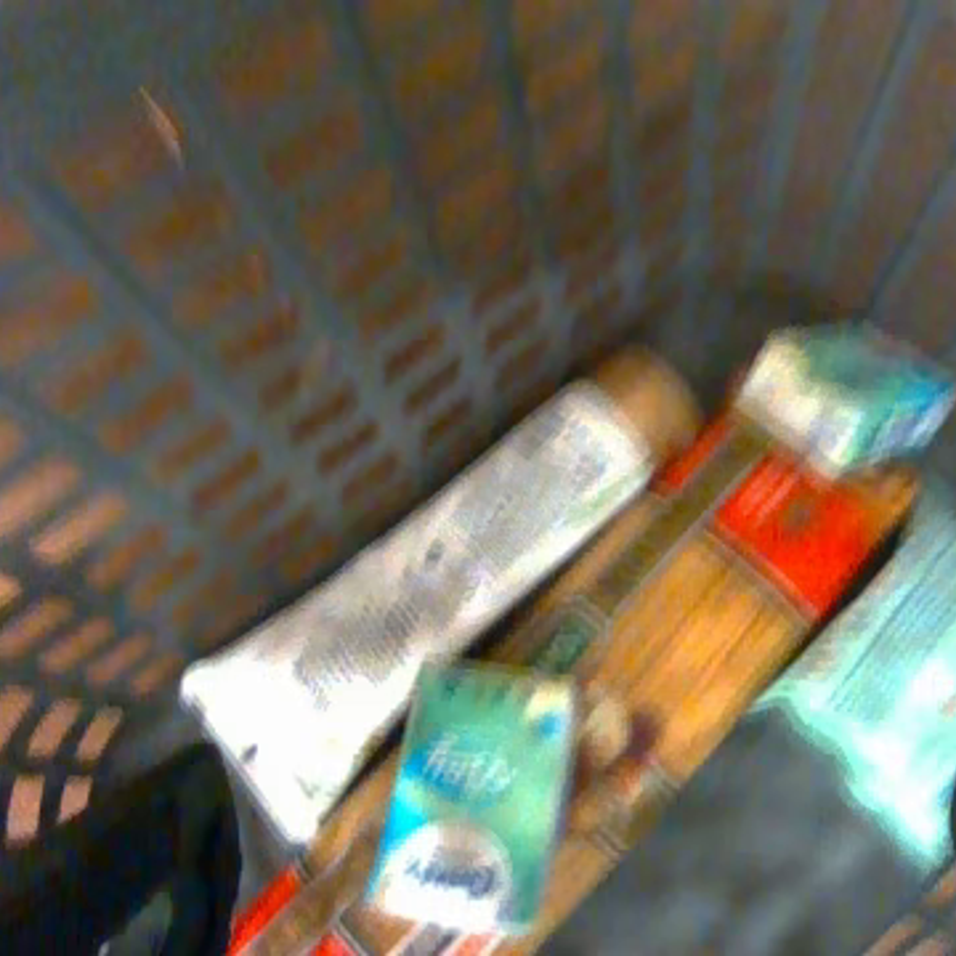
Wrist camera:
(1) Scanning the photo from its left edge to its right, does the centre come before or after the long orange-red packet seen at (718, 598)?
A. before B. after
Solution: A
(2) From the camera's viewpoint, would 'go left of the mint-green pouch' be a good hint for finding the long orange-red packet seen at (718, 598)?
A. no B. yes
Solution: B
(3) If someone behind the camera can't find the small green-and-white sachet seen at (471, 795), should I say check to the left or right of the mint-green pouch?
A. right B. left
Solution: B
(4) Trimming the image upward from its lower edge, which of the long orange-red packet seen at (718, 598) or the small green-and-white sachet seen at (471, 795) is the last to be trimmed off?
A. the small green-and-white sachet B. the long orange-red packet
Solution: B
